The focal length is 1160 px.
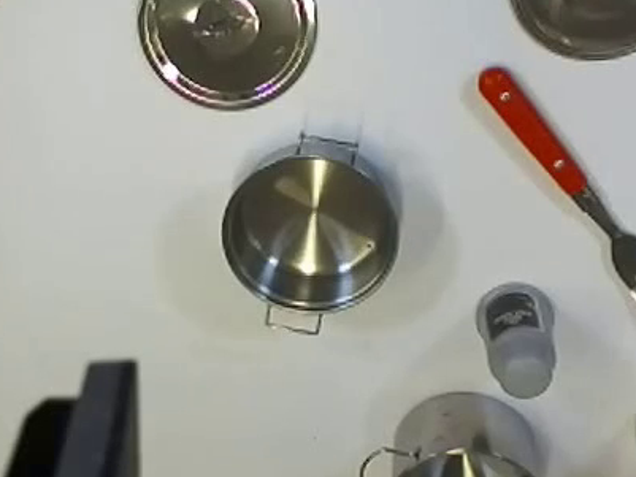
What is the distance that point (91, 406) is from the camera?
13.8 cm

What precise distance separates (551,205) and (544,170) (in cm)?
2.1

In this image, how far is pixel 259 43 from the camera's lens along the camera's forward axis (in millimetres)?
652

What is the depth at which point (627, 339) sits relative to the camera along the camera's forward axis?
27.60 inches

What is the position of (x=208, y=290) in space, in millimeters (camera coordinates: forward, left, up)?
(721, 69, -33)

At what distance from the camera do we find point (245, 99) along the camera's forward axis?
66.4 centimetres

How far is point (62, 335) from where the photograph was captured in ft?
2.46

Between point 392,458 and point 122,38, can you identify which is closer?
point 122,38

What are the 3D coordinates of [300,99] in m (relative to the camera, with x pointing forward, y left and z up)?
(0.663, 0.011, 0.079)

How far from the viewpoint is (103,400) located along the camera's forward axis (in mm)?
140

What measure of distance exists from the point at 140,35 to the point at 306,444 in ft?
0.93

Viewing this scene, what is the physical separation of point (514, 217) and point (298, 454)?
0.711 ft

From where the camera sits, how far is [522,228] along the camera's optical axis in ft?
2.23

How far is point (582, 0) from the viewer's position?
621 millimetres

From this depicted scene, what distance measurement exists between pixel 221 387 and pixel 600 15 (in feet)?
1.06

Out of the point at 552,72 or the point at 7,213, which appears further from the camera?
the point at 7,213

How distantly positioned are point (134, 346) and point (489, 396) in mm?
227

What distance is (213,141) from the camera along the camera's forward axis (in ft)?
2.24

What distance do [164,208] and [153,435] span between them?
0.17m

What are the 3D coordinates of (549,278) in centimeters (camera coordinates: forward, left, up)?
(68.9, -13.4, -2.4)
